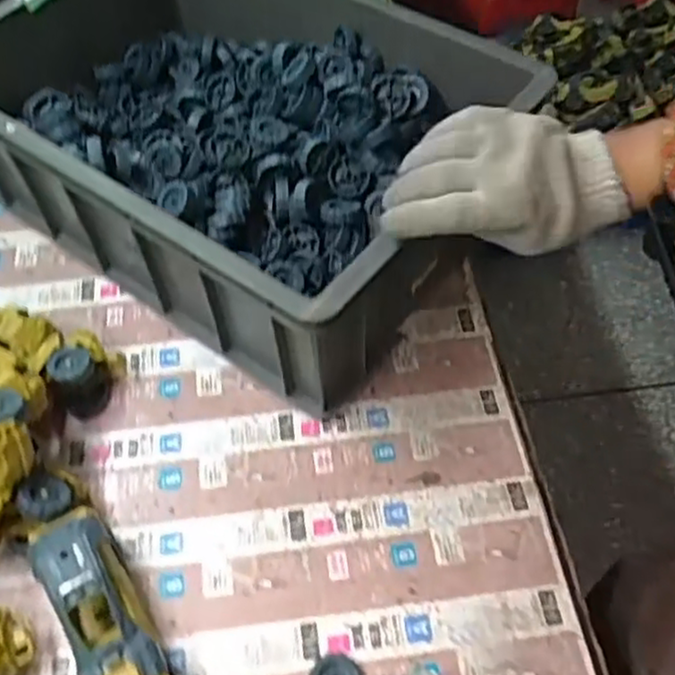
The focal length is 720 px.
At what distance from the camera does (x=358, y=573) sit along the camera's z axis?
572mm

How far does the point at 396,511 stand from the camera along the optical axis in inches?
23.61

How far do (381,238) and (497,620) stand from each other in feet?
1.003

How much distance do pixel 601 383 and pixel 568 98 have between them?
1.851 feet

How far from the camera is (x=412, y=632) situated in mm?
544

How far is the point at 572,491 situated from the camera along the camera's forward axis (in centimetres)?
133.5

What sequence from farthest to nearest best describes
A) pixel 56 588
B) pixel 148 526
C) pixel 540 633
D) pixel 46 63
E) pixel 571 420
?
pixel 571 420, pixel 46 63, pixel 148 526, pixel 540 633, pixel 56 588

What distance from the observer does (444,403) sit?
65.8 cm

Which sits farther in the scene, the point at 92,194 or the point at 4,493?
the point at 92,194

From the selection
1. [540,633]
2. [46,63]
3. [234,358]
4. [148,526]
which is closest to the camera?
[540,633]

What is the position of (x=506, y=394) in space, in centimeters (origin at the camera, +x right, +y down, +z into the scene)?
(15.8, 5.4, 66.8)

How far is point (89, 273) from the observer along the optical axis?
0.754m

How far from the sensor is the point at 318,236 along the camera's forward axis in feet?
2.226

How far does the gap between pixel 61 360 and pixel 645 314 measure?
1.243 m

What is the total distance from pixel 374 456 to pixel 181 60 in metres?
0.516

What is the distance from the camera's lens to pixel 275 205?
2.279 ft

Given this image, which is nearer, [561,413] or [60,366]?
[60,366]

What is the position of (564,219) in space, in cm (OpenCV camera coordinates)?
(16.1, -8.3, 51.4)

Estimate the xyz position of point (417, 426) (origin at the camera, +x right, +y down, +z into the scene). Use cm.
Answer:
(7.2, 8.2, 65.0)

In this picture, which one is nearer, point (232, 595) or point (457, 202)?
point (457, 202)

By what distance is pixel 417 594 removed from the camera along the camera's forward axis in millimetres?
559

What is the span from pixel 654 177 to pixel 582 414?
0.991 m

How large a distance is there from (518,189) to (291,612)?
361 millimetres
